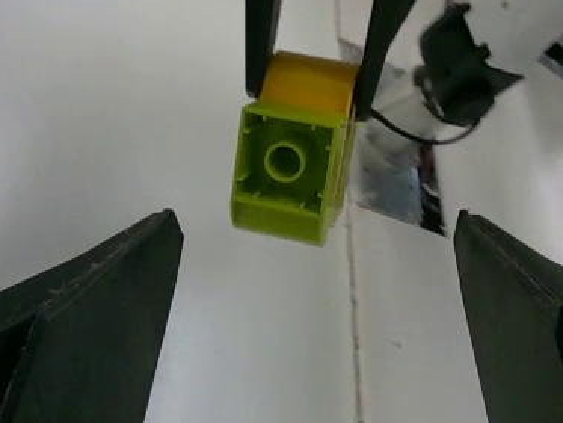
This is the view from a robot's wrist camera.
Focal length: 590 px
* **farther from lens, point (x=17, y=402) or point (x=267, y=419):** point (x=267, y=419)
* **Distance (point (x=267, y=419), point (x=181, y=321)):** 88 mm
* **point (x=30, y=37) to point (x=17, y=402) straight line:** 392 mm
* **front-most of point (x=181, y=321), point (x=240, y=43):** point (x=181, y=321)
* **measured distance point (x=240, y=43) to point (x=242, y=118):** 376 mm
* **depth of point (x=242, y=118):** 189 mm
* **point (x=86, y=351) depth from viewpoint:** 104 mm
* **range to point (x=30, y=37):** 419 mm
